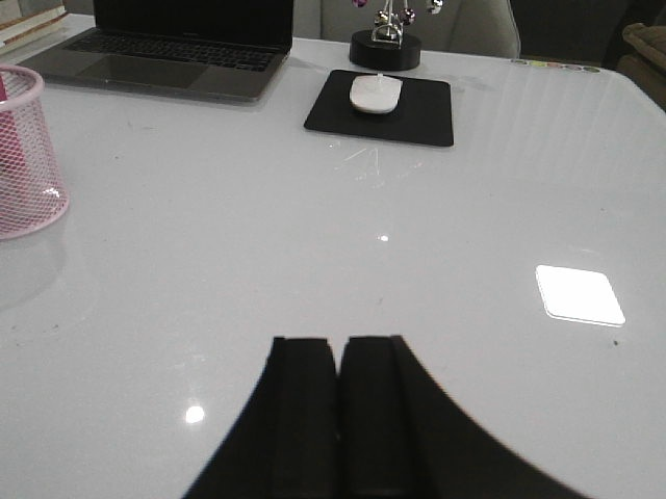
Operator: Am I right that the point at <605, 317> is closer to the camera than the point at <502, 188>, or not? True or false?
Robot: True.
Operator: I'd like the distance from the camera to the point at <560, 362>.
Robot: 31.2 centimetres.
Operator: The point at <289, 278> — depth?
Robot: 35.7 centimetres.
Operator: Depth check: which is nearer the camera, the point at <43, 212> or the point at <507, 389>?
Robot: The point at <507, 389>.
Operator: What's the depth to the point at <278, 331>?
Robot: 31.7 centimetres.
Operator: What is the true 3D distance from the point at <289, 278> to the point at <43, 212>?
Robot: 19.2 centimetres.
